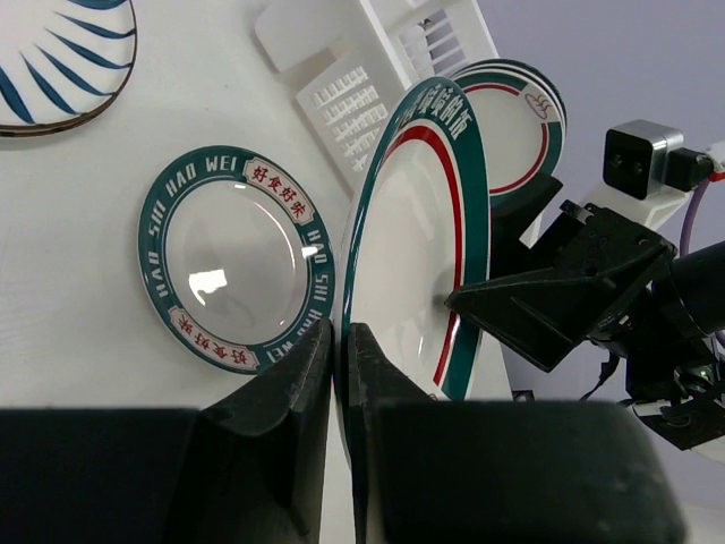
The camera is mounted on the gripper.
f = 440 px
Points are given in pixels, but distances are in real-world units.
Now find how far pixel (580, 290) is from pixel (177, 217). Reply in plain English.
Best guess: 0.293 metres.
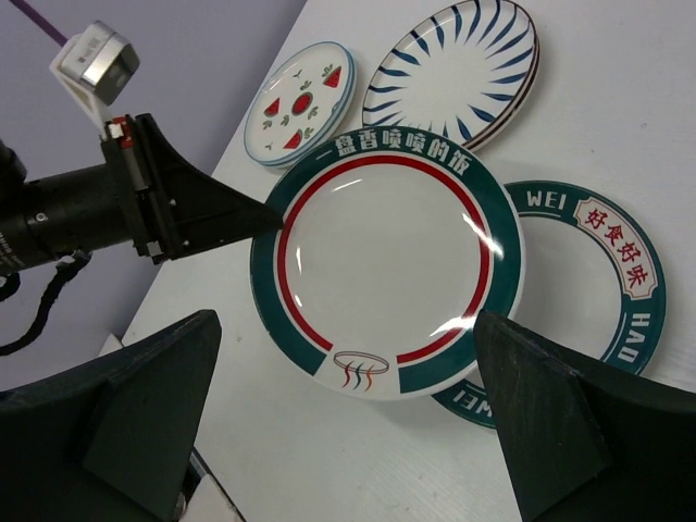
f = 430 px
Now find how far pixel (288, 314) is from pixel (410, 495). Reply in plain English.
Best guess: 0.173 metres.
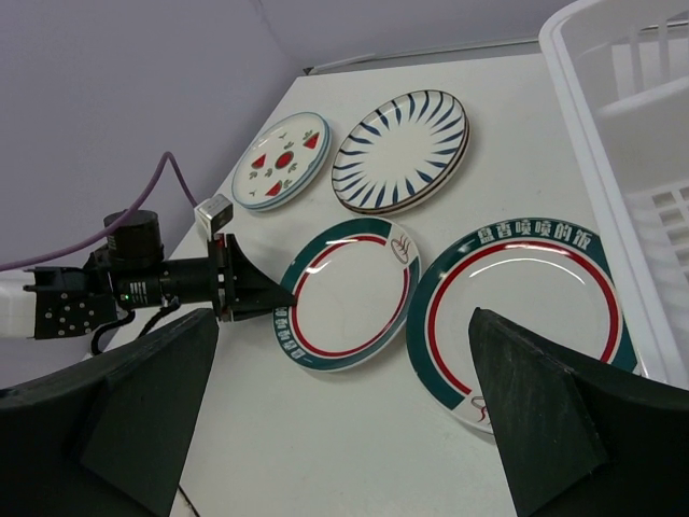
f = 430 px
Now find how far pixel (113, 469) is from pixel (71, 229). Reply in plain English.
Best guess: 0.728 metres.
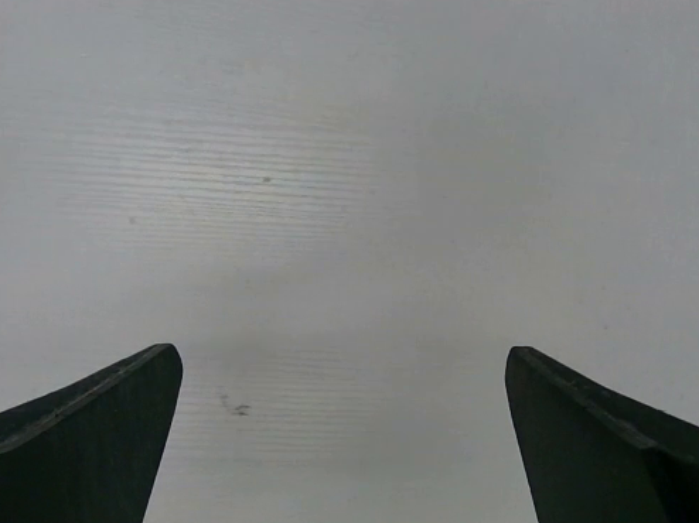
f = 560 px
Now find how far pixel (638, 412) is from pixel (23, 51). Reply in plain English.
Best guess: 0.316 metres.
